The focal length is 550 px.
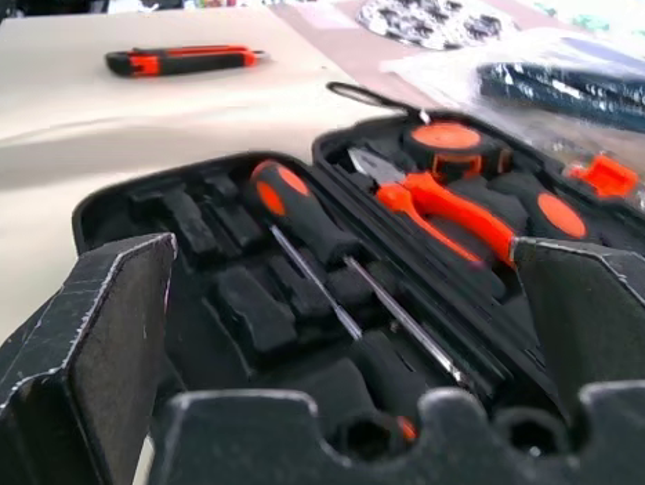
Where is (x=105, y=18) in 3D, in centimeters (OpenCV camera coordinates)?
(-25.4, -26.3, 62.4)

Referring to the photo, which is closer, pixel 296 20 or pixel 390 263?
pixel 390 263

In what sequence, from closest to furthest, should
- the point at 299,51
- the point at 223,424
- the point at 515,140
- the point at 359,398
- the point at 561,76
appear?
the point at 223,424, the point at 359,398, the point at 515,140, the point at 561,76, the point at 299,51

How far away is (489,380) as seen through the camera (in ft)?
0.735

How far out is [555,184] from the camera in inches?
13.18

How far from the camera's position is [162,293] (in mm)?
96

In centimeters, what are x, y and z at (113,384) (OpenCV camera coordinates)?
(-2.6, 1.8, 6.8)

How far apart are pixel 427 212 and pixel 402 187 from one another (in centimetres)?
2.1

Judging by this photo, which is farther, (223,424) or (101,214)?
(101,214)

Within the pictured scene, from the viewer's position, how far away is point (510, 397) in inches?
8.70

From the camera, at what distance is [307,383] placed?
216mm

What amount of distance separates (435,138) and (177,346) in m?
0.220

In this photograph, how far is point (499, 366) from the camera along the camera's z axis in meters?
0.225

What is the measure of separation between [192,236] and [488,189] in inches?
6.85

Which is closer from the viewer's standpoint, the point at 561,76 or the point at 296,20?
the point at 561,76

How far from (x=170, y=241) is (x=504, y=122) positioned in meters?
0.395

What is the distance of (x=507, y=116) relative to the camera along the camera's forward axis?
1.478 feet

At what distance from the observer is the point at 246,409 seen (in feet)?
0.171

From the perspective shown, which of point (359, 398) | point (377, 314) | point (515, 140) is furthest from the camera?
point (515, 140)

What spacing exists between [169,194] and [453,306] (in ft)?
0.554

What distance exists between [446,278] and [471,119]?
17.5 cm

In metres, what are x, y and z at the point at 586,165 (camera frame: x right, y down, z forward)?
(0.185, -0.054, 0.384)

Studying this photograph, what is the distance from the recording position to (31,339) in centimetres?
6.1
